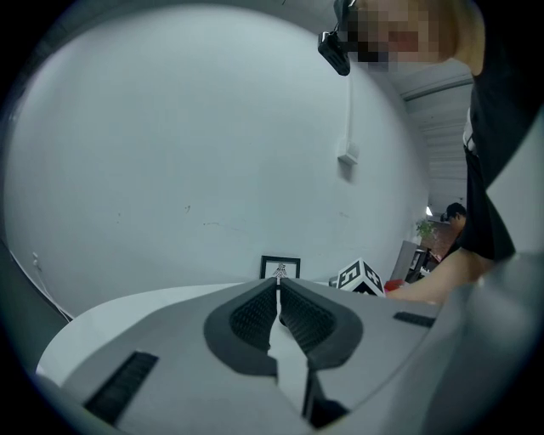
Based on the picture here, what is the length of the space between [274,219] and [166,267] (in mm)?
396

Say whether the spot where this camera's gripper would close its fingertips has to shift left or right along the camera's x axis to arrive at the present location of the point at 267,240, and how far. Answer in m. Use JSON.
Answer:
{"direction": "left", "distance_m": 0.029}

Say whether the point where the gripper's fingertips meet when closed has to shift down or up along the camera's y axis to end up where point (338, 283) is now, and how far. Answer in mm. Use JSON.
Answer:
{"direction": "down", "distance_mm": 71}

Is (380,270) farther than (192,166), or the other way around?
(380,270)

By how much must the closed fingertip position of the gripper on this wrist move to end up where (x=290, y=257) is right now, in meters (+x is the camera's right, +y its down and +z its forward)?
(0.055, 0.099, 0.357)

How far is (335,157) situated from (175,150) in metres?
0.57

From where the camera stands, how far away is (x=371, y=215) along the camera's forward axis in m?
0.60

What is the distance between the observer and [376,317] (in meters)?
0.04

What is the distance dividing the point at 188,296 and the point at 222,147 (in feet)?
1.42

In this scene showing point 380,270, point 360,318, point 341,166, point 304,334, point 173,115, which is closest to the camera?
point 360,318

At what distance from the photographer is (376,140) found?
0.56 m

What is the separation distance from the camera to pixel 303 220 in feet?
1.52

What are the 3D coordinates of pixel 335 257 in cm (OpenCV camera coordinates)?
(28.7, 18.9, 54.9)

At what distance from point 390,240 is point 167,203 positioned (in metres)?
1.26

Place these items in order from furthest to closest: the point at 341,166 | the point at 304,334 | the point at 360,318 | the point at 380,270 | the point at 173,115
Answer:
the point at 380,270
the point at 341,166
the point at 173,115
the point at 304,334
the point at 360,318

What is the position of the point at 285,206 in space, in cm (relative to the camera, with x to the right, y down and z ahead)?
(4.0, -3.5, 43.2)

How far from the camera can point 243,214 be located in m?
0.39

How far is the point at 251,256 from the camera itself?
0.42 meters

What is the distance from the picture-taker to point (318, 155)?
445 mm

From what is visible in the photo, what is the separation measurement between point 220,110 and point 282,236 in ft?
1.53

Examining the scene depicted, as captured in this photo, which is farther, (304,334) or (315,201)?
(315,201)

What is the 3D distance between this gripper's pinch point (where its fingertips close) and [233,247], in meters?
0.32

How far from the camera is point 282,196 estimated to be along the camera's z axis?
1.394 ft

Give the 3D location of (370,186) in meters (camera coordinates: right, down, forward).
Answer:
(0.506, -0.157, 0.571)

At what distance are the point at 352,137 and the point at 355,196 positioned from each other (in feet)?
0.93

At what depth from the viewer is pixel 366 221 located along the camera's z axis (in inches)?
23.44

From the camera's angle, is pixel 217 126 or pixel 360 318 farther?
pixel 217 126
